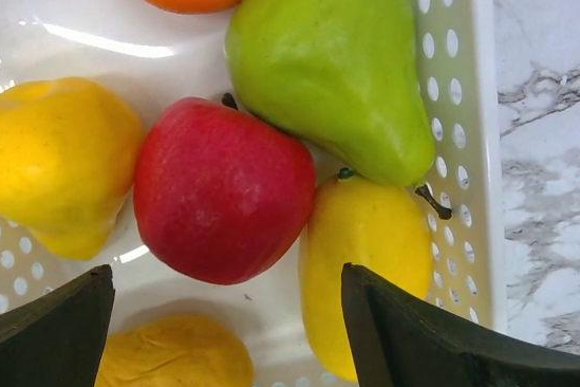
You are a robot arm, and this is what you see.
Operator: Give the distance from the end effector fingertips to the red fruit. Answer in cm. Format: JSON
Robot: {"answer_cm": 3.3}
